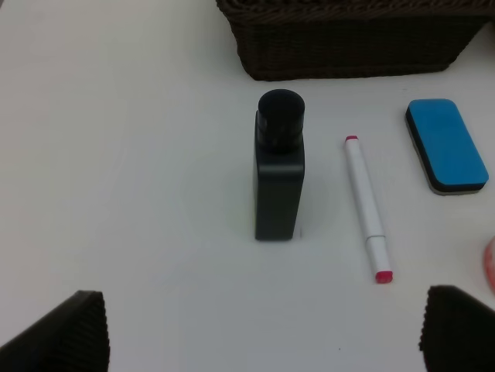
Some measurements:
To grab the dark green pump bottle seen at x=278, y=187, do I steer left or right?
right
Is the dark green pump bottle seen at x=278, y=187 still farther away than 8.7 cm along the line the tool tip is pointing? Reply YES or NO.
YES
